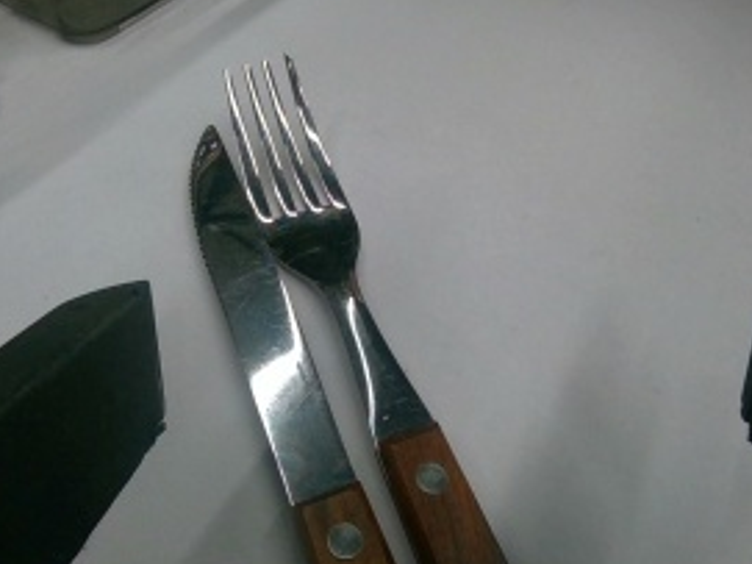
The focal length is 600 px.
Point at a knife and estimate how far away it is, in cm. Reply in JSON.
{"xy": [351, 557], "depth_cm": 10.2}
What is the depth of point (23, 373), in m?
0.064
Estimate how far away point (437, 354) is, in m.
0.139
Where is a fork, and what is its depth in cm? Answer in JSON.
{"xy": [295, 198], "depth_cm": 15.9}
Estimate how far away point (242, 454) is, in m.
0.121
